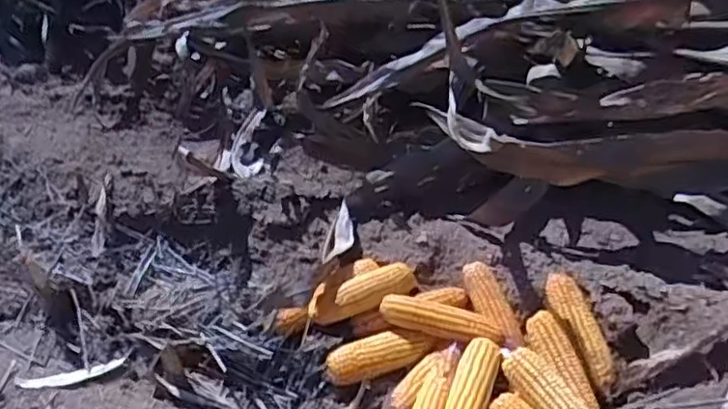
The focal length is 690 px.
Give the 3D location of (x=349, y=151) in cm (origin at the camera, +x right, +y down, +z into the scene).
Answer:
(-2.6, -9.1, 119.2)

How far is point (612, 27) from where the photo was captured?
1.118 meters

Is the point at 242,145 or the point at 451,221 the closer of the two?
the point at 451,221

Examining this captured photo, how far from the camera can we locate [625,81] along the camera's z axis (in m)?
1.114

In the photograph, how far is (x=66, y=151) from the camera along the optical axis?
1.393 meters

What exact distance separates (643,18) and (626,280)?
17.32 inches

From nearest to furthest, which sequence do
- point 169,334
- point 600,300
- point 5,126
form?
1. point 600,300
2. point 169,334
3. point 5,126

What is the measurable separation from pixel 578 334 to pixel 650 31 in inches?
21.12

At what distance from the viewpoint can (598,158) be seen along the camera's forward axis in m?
1.014

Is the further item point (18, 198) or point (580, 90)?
point (18, 198)

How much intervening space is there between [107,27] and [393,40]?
63.1 cm

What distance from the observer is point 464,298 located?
1005 mm

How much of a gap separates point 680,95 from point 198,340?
2.630 ft

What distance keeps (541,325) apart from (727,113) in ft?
1.519

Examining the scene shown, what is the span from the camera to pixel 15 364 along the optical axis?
3.512 feet

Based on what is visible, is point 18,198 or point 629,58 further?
point 18,198

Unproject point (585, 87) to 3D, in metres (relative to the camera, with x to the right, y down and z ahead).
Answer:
(0.351, -0.186, 1.087)

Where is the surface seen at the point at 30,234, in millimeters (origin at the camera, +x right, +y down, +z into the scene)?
(-613, 56, 1261)

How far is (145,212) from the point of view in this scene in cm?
121.9

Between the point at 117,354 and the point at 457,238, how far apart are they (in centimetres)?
56.8

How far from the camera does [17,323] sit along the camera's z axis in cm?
112.7

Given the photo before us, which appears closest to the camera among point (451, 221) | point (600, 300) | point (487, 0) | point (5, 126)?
point (600, 300)

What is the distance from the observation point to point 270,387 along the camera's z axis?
98.6 centimetres
